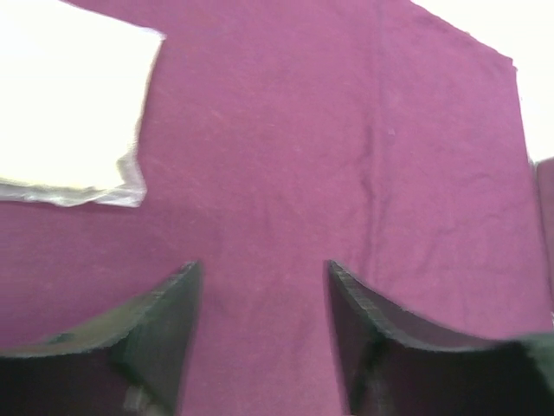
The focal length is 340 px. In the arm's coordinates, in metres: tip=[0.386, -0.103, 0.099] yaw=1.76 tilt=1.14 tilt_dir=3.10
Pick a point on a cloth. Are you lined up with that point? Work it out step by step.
Cloth: at (347, 132)
Where the gripper would land if lowered vertically: (210, 276)
Offset right in the picture ≈ 0.118 m
Offset up in the picture ≈ 0.131 m
Picture right, in the arm's axes = (cos(yaw), sin(yaw)) = (cos(1.76), sin(1.76)) = (-0.188, 0.982)
Picture up, in the arm's axes = (-sin(yaw), cos(yaw)) = (-0.982, -0.188)
Move = offset right × picture right + offset up × picture up = 0.118 × (-0.188, 0.982) + 0.131 × (-0.982, -0.188) = (-0.151, 0.091) m
Goal = tip + move = (0.386, -0.103) + (-0.151, 0.091) = (0.235, -0.012) m
Distance to move = √((-0.151)² + 0.091²) = 0.176 m
Lined up (within 0.02 m)? 0.176 ≥ 0.02, so no
